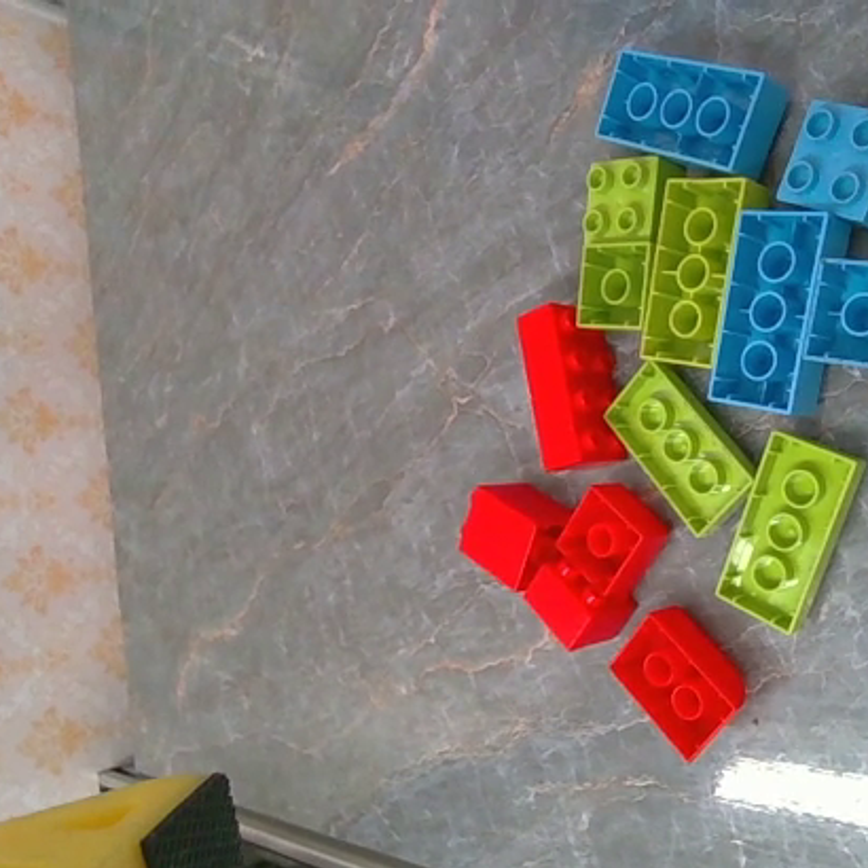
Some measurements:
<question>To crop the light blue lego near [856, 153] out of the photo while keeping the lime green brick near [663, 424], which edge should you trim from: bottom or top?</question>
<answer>Top</answer>
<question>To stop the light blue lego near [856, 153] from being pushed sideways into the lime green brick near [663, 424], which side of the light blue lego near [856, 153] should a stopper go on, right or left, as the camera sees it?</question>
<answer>Left</answer>
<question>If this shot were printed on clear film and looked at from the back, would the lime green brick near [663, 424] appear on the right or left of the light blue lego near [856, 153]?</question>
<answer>Right</answer>
